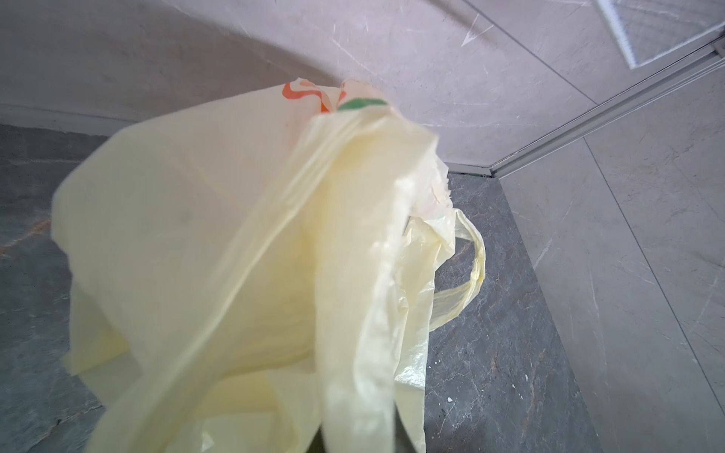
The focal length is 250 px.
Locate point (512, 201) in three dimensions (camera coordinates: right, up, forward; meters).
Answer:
(0.392, 0.036, 0.662)

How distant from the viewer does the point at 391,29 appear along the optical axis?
9.73 inches

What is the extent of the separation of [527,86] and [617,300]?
0.47m

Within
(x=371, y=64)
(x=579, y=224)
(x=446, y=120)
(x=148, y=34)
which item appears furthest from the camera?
(x=579, y=224)

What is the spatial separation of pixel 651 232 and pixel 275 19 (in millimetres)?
712

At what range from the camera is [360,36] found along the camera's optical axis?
247mm

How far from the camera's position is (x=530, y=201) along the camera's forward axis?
24.96 inches

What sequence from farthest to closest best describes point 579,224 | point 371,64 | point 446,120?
point 579,224 → point 446,120 → point 371,64

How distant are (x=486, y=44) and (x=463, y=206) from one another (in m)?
0.30

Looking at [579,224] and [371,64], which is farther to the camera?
[579,224]

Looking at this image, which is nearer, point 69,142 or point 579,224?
point 69,142

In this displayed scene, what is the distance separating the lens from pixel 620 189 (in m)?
0.52

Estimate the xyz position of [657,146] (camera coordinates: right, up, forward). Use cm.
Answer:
(55.5, 12.3, 47.6)

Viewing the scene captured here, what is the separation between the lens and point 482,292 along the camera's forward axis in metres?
0.47

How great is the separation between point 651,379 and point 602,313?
12.5cm

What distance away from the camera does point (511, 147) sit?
0.60 m

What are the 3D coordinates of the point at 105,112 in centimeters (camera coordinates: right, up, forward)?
(-24.2, 9.1, 23.8)

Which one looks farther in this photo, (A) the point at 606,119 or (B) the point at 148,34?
(A) the point at 606,119

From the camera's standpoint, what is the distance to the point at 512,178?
25.99 inches

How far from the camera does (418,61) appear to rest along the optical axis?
292 mm

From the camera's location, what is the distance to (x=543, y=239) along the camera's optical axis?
0.62 m

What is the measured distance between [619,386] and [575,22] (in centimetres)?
65.2

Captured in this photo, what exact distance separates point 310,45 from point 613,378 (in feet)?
2.62
